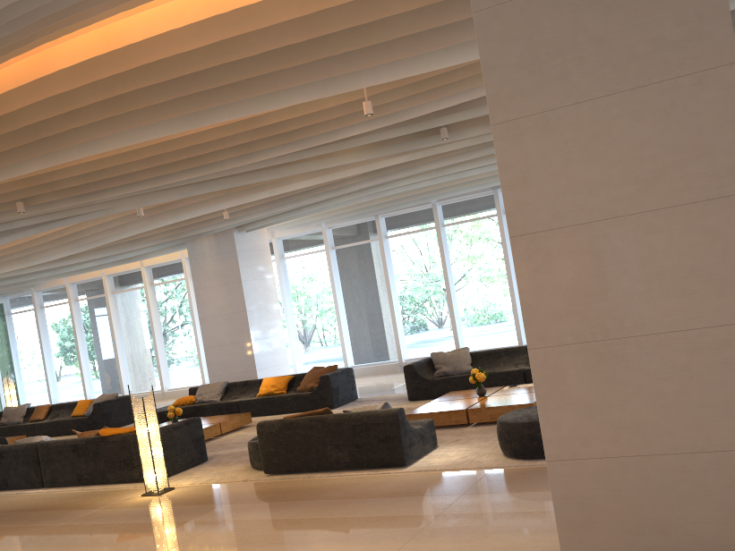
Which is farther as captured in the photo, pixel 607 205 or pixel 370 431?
pixel 370 431

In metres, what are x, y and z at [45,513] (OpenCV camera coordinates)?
(-3.40, 2.52, 8.30)

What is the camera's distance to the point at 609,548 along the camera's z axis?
4.20m

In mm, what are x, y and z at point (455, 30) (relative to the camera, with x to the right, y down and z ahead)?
(705, -1963, 6456)

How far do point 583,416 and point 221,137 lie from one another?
6.02 m

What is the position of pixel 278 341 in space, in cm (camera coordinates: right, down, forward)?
(-192, 143, 1719)

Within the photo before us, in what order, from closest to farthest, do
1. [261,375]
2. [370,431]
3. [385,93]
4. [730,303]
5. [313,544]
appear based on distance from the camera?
[730,303] < [313,544] < [370,431] < [385,93] < [261,375]

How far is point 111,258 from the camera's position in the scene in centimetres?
1807

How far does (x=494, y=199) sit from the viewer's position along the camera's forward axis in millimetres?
16406

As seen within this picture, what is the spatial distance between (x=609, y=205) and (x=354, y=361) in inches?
568

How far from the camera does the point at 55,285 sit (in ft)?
72.5

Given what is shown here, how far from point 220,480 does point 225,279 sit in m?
8.47

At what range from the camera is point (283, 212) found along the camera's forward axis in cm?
1532

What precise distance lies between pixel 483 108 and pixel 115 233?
792cm

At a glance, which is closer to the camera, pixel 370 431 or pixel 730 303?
pixel 730 303

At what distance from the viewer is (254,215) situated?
574 inches

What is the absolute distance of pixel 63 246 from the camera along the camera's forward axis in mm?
15333

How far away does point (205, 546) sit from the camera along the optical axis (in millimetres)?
6042

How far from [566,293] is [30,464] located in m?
8.03

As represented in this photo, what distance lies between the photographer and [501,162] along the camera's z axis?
438 cm

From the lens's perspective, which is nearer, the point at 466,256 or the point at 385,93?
the point at 385,93

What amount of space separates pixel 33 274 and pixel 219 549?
14.9 m

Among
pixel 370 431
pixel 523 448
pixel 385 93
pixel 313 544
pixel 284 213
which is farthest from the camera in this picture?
pixel 284 213
